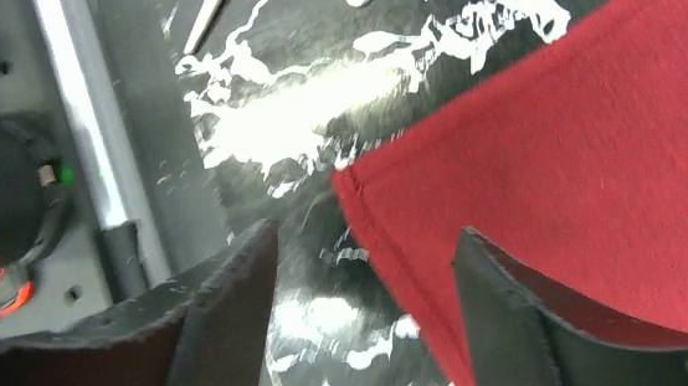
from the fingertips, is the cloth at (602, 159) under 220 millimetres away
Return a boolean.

True

